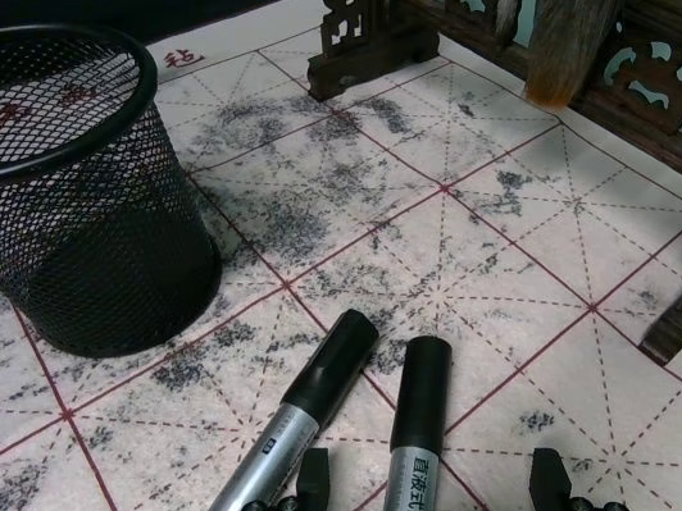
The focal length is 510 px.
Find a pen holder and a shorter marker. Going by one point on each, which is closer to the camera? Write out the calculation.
Pen holder: at (90, 190), depth: about 15.4 cm
Shorter marker: at (417, 441), depth: about 17.4 cm
Comparison: 15.4 < 17.4
Closer: pen holder
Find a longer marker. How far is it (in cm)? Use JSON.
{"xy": [276, 446], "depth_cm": 17.5}
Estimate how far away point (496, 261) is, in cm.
24.4
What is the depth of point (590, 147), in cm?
30.0
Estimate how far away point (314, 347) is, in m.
0.21
